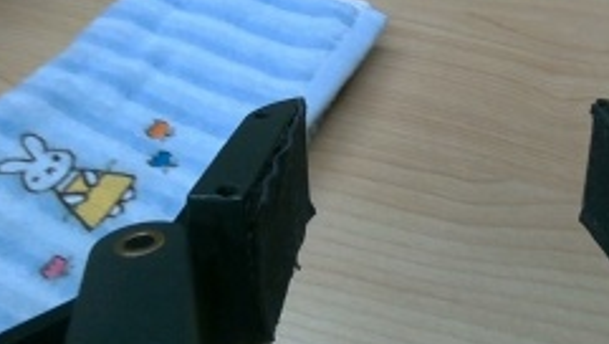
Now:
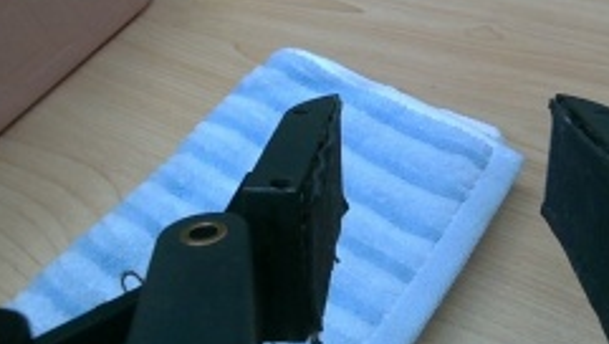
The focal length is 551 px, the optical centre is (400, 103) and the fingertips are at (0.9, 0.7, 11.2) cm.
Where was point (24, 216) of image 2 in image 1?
out of view
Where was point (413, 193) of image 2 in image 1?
[290, 51]
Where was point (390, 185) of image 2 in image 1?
[269, 48]
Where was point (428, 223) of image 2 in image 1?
[302, 69]
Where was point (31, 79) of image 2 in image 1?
out of view
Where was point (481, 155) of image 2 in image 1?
[348, 15]
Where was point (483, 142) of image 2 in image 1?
[351, 6]
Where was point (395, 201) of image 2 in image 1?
[274, 59]
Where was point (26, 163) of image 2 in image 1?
out of view
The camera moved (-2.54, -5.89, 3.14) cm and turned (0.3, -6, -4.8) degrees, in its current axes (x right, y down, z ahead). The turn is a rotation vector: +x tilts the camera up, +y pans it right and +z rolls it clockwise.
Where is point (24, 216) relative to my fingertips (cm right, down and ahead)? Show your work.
In image 1: out of view, so can't triangulate
Depth by eye ≈ 24.3 cm
Right of the camera ≈ -16.8 cm
Down from the camera ≈ 5.0 cm
Offset = (right, down, depth) - fingertips = (-16.8, 5.0, 24.3) - (0.9, 0.7, 11.2) = (-17.7, 4.3, 13.1) cm
Between the fingers? no
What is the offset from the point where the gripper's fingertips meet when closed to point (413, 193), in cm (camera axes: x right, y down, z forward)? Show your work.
In image 1: (290, 51)
Lens distortion: small
With the camera's turn undone = (290, 51) rotated by (-0.3, 6, 4.8) degrees = (353, 48)
Disparity in y = 48 - 193 = -145 px
Pixels from centre = 48 - 103 = -55 px
Depth = (focal length · move down - pixels from centre · move ahead) / disparity = (551 · (-5.89) - (-55) · 3.14) / (-145) = (-3245.39 - (-172.7)) / (-145) = -3072.69 / (-145) = 21.2 cm
Right of the camera = (x - centre x) · depth / focal length = (413 - 400) · 21.2 / 551 = 0.5 cm
Down from the camera = (y - centre y) · depth / focal length = (193 - 103) · 21.2 / 551 = 3.5 cm
Offset = (right, down, depth) - fingertips = (0.5, 3.5, 21.2) - (0.9, 0.7, 11.2) = (-0.4, 2.8, 10.0) cm
Between the fingers? no
